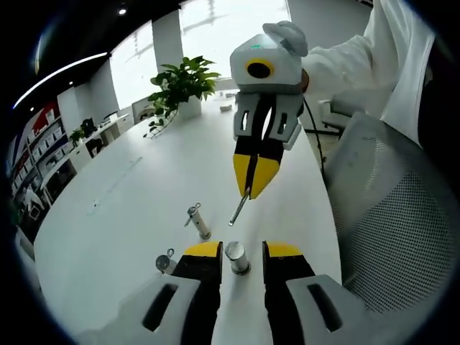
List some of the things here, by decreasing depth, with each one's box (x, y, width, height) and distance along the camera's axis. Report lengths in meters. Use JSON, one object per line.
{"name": "green potted plant", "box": [144, 56, 76, 76], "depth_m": 0.638}
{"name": "metal cylinder pin", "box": [185, 203, 26, 36], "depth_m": 0.182}
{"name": "metal cylinder pin", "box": [225, 242, 26, 33], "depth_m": 0.136}
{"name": "metal cylinder pin", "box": [155, 249, 22, 26], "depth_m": 0.126}

